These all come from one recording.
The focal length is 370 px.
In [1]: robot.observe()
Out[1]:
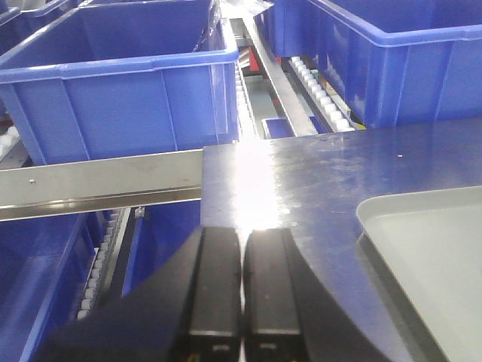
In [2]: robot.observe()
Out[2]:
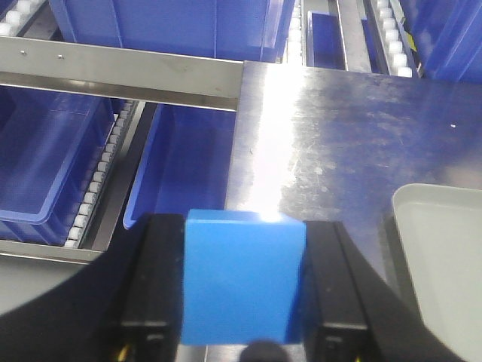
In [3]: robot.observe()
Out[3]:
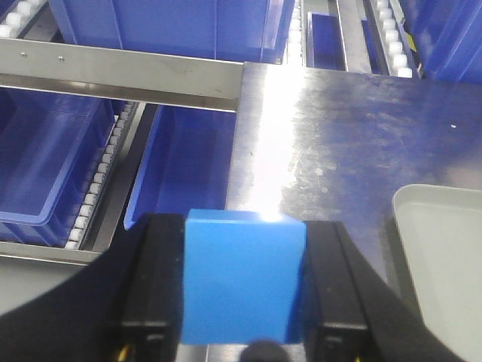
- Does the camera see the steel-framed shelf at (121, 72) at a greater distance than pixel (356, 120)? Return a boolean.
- true
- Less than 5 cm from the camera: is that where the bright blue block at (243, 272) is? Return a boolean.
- false
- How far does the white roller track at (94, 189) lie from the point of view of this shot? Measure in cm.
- 106.5 cm
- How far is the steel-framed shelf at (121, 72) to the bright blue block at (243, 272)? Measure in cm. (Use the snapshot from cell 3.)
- 53.5 cm
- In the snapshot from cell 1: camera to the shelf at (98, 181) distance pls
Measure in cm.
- 60.8 cm
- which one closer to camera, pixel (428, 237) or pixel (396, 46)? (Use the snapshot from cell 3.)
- pixel (428, 237)
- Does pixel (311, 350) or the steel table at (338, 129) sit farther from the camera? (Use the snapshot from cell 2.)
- the steel table at (338, 129)
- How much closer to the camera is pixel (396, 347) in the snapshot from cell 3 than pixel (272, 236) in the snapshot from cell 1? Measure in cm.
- 4.9 cm
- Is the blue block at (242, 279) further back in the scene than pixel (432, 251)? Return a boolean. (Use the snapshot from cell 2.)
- false
